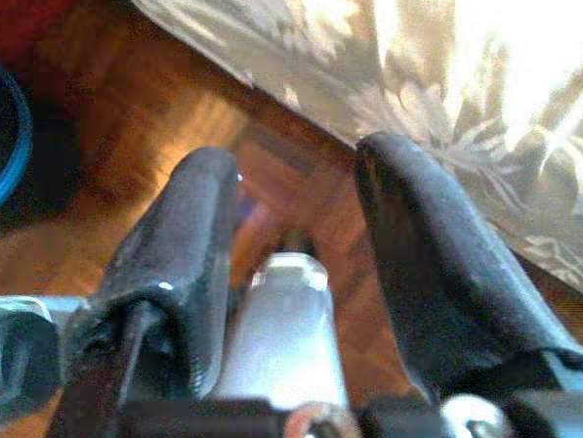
If you stretched a string from the spot at (x=47, y=329) straight to the spot at (x=314, y=197), how long would it be? Give it in inches. Number only. 17
For this image, determine the depth of the spot at (x=73, y=399). Give it in inches. Number only. 2
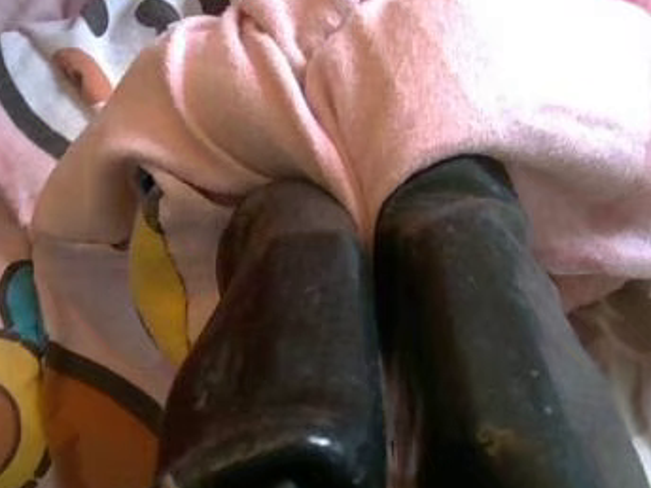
If you stretched a string from the spot at (x=402, y=148) straight to the spot at (x=229, y=133), how long would it be? Give it in inches. Number only. 1
For this image, determine the depth of the spot at (x=229, y=133). Give it in inches. Number only. 4
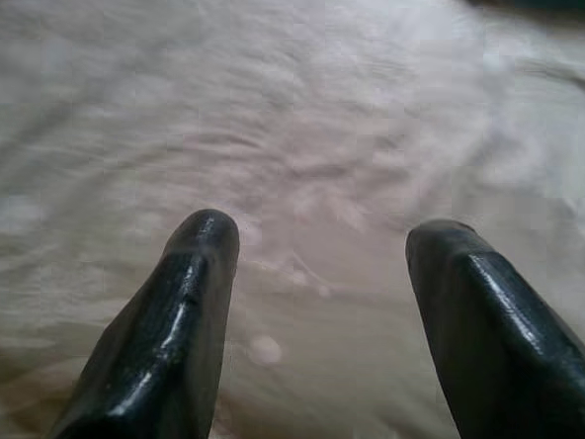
If you stretched a string from the spot at (x=191, y=112) straight to the spot at (x=446, y=276), how long would it be? Give it in inches. Number only. 15
For this image, determine the depth of the spot at (x=70, y=167). Give it in inches. Number only. 13
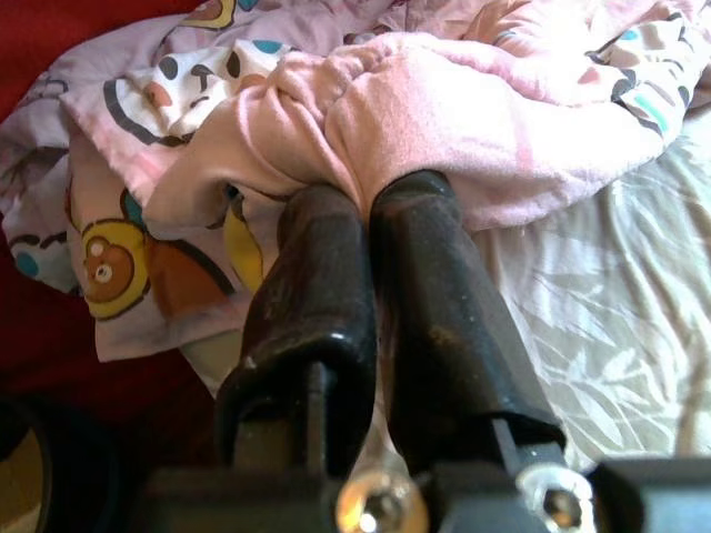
If you stretched a string from the spot at (x=118, y=209) straight to the spot at (x=678, y=403), how long would it be? Give it in inches. Number only. 17
For this image, determine the depth of the spot at (x=118, y=209). Give it in inches. Number only. 13
